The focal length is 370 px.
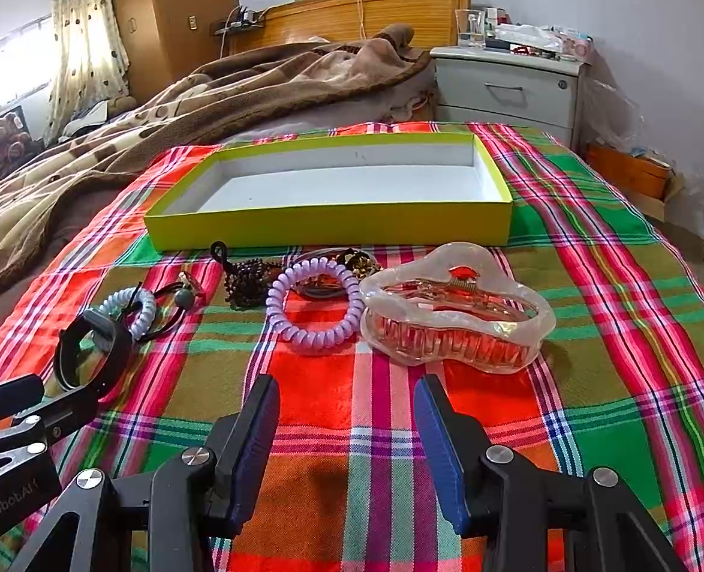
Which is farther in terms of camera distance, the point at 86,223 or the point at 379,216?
the point at 86,223

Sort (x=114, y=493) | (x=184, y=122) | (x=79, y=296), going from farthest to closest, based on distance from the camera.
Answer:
(x=184, y=122)
(x=79, y=296)
(x=114, y=493)

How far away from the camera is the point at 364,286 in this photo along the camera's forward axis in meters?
0.165

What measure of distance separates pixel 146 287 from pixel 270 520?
193 millimetres

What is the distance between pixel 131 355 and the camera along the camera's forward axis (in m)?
0.191

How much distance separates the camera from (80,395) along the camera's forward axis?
135 mm

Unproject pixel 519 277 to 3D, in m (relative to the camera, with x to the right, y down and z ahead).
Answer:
(0.102, -0.005, 0.208)

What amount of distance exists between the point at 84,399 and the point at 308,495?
0.383 feet

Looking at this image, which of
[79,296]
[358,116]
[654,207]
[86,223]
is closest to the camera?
[79,296]

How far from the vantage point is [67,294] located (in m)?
0.245

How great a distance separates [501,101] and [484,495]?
977mm

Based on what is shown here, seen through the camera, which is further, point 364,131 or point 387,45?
point 387,45

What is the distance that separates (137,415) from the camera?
156mm

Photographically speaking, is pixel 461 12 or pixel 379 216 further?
pixel 461 12

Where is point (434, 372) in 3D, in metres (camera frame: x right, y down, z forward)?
(0.039, 0.040, 0.167)

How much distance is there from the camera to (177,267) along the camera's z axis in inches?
9.87

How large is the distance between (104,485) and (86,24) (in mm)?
2871

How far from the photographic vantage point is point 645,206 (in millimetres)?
859

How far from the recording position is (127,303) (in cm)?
22.0

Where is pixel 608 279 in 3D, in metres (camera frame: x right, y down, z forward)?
(0.169, -0.005, 0.201)

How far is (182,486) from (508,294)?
5.94 inches

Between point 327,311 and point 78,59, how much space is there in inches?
108.36

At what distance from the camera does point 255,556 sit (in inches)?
4.11
